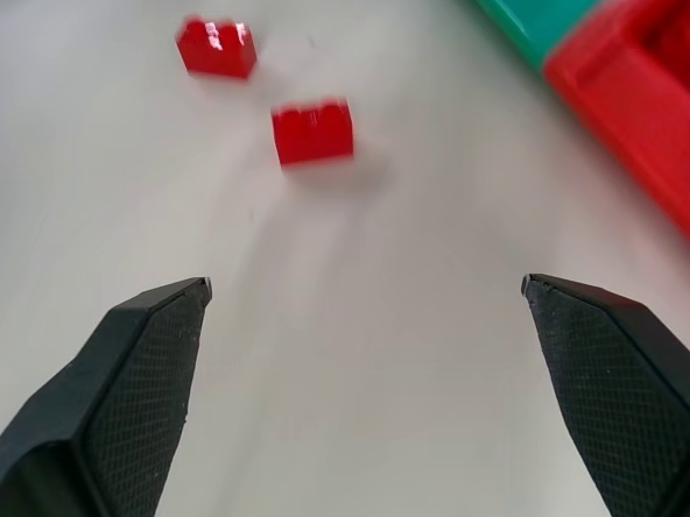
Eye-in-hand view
<question>Compare the depth of the spot at 647,365 and the spot at 345,283; which is closer to the camera?</question>
<answer>The spot at 647,365.</answer>
<question>Which is nearer to us in this shot, the spot at 241,503 or the spot at 675,376?</question>
<answer>The spot at 675,376.</answer>
<question>Estimate the distance that separates the spot at 606,181 and the spot at 647,365.</question>
<answer>15.6 cm.</answer>
<question>distance from camera to the spot at 303,37?</question>
<answer>24.2 cm.</answer>
<question>Say the depth of the spot at 606,181.</question>
<answer>19.5 cm.</answer>
